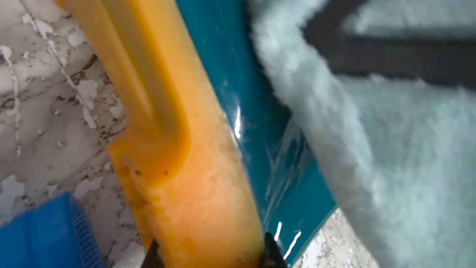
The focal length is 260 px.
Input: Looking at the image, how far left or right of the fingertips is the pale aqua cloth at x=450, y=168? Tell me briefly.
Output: Roughly 5.3 cm right for the pale aqua cloth.
